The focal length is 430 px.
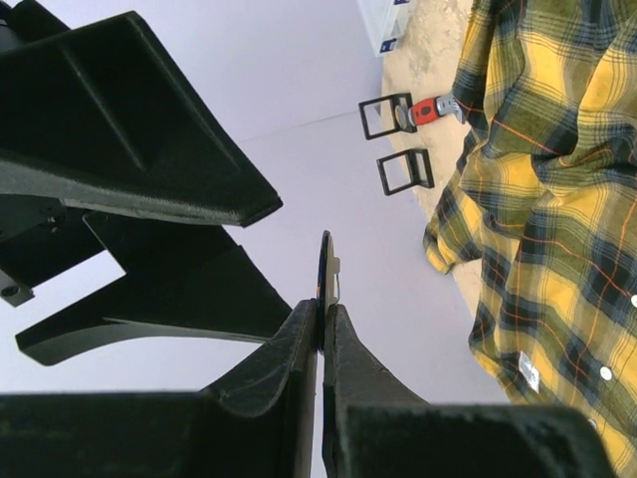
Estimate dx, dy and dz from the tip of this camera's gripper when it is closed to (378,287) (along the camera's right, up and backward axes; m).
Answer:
(0.111, -0.065, -0.648)

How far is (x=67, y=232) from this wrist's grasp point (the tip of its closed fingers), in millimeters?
127

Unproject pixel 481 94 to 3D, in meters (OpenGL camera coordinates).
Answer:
(0.176, 0.156, -0.452)

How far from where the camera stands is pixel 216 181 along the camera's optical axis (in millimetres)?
121

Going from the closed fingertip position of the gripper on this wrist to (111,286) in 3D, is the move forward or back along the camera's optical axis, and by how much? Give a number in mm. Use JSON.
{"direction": "forward", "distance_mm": 54}

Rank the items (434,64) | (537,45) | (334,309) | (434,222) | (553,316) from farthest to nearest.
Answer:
(434,222)
(434,64)
(553,316)
(537,45)
(334,309)

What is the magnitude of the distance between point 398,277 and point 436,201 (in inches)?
6.22

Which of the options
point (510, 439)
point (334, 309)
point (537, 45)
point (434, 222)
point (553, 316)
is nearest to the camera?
point (510, 439)

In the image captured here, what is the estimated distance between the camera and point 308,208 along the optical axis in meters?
0.883

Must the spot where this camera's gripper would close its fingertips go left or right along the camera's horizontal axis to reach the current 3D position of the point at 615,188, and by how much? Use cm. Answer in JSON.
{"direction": "right", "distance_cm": 23.8}

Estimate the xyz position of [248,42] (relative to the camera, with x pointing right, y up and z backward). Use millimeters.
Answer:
(-123, 347, -766)

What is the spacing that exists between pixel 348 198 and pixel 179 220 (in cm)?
78.1

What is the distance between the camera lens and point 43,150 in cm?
13.2

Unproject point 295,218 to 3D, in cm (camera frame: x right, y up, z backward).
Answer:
(-4.6, 4.1, -87.5)

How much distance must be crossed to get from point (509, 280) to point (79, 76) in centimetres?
48.4

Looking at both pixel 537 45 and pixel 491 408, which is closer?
pixel 491 408

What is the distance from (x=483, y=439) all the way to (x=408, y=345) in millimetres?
749

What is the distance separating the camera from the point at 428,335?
2.459ft

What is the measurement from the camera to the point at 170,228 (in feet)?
0.701

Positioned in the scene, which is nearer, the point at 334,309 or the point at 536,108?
the point at 334,309

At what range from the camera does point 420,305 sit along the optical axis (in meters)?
0.777

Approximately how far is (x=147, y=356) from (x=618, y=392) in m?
0.707

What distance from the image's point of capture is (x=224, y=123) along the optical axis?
0.910 m

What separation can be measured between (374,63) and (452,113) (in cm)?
36.7

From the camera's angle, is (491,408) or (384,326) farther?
(384,326)

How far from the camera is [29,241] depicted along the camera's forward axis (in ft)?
0.640

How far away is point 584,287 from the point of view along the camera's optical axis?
1.328 feet
